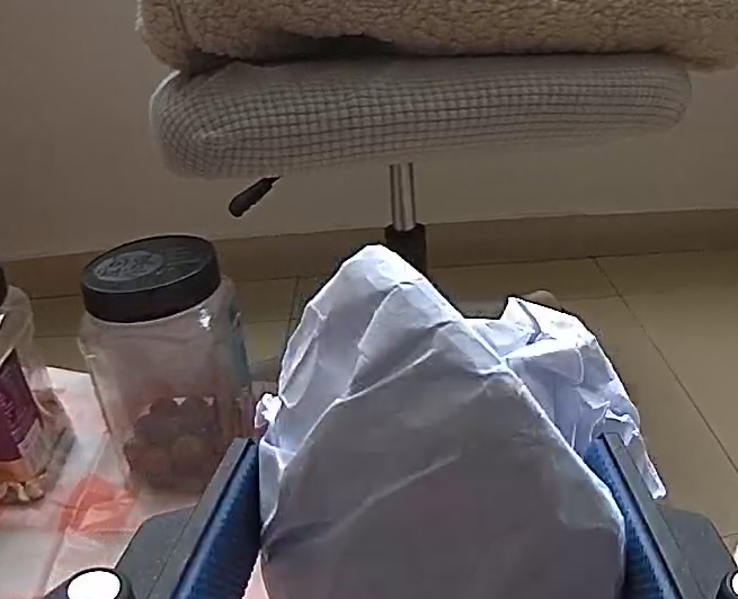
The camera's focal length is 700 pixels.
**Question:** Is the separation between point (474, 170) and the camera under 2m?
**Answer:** Yes.

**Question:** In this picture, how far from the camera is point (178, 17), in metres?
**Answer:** Its depth is about 0.480m.

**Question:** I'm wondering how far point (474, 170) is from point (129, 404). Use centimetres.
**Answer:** Somewhere around 98.8cm.

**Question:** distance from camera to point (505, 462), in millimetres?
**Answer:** It's roughly 90mm from the lens.

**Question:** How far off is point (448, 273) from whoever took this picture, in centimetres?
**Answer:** Somewhere near 133.7cm.

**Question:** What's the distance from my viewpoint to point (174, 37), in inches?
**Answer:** Somewhere near 19.4in.

